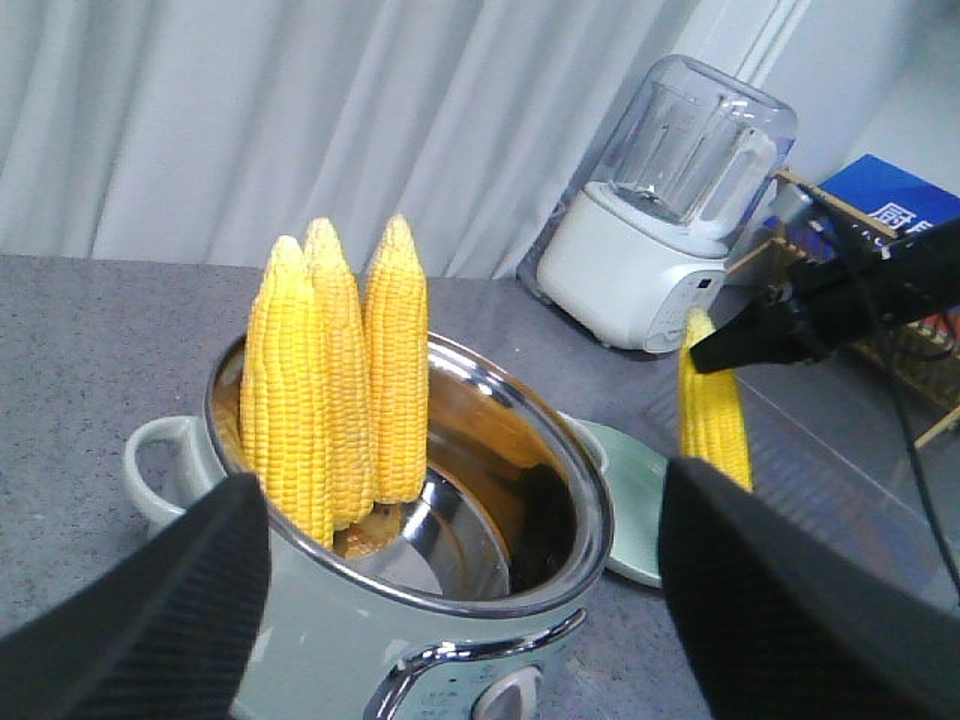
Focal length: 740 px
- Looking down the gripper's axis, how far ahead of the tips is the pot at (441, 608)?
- Something like 0.154 m.
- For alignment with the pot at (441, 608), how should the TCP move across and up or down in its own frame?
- Move 0.007 m left and 0.159 m down.
